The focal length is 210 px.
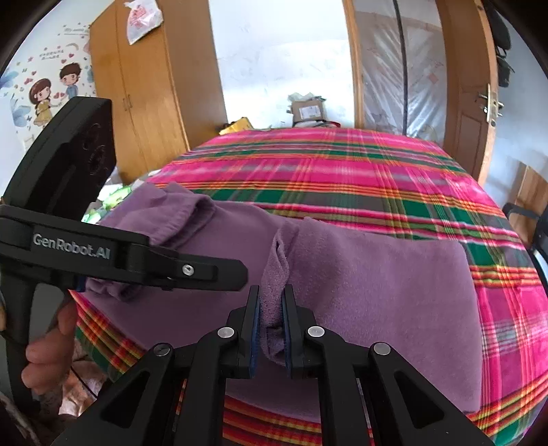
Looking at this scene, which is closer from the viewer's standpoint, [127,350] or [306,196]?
[127,350]

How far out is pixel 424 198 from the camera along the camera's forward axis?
0.245m

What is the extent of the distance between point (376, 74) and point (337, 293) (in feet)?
5.892

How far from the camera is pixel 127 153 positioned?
3.945 ft

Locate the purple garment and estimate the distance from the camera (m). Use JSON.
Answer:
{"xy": [377, 281], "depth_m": 0.119}

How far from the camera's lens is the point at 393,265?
12.8 centimetres

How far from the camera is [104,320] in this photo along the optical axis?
0.498 feet

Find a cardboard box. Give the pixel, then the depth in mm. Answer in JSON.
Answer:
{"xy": [308, 110], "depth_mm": 1164}

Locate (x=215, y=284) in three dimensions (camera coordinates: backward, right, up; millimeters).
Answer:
(-112, -32, -27)

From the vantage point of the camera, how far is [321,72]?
3.509ft

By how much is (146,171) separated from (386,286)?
5.207 ft

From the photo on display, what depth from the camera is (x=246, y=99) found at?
132.6 centimetres

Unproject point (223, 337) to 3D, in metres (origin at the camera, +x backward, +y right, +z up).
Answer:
(-0.072, -0.019, -0.038)

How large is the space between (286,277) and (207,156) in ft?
1.573

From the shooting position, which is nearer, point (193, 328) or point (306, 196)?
point (193, 328)

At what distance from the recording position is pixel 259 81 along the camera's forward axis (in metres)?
1.213

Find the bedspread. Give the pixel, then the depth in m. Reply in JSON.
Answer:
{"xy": [343, 168], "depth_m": 0.340}

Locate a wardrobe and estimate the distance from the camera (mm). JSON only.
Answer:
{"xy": [151, 86], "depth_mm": 845}

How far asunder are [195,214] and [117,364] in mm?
179

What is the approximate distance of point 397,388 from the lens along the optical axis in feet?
0.141

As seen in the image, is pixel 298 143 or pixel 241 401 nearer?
pixel 241 401
